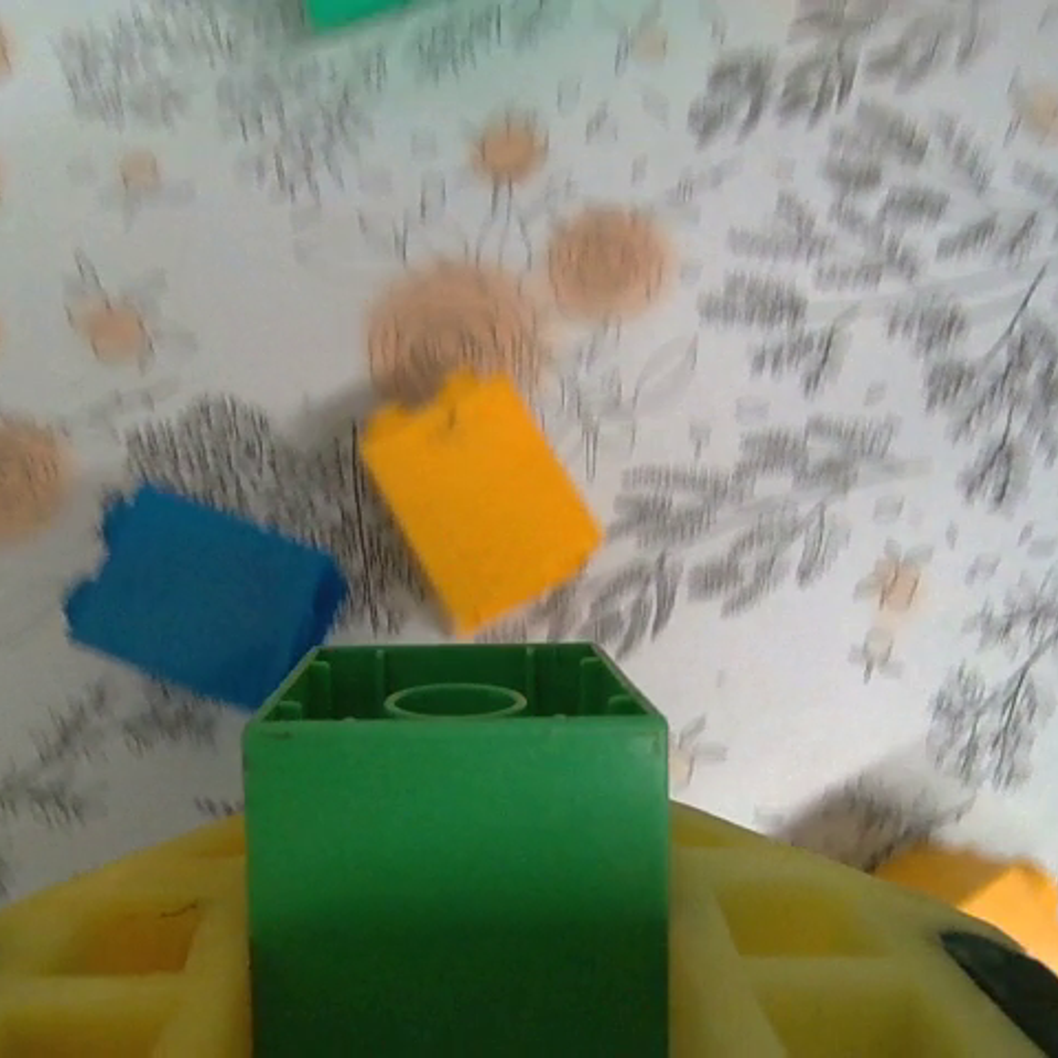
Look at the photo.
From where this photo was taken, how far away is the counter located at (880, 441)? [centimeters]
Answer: 19.3
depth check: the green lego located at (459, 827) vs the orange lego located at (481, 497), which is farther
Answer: orange lego
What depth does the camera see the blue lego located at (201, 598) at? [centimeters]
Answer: 15.2
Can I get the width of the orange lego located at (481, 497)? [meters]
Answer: 0.033
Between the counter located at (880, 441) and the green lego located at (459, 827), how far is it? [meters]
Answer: 0.167
